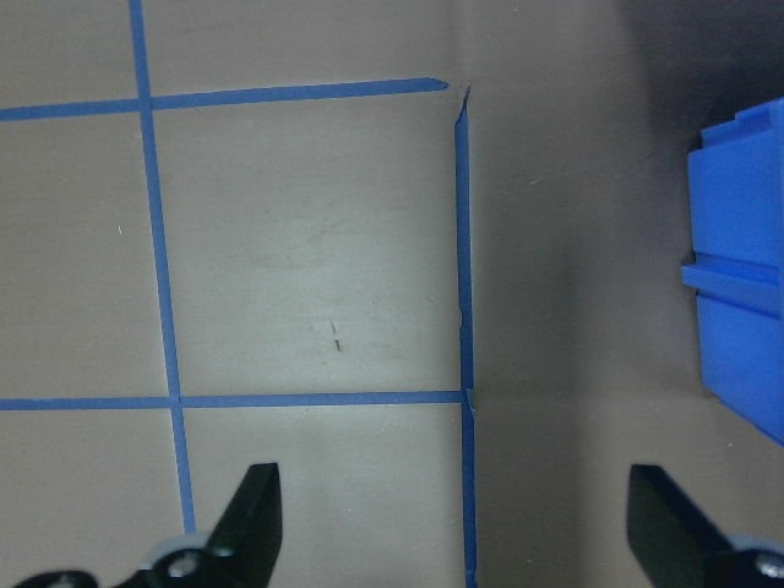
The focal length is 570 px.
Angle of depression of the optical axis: 80 degrees
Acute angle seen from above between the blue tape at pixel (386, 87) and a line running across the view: 3 degrees
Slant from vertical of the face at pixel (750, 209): 0 degrees
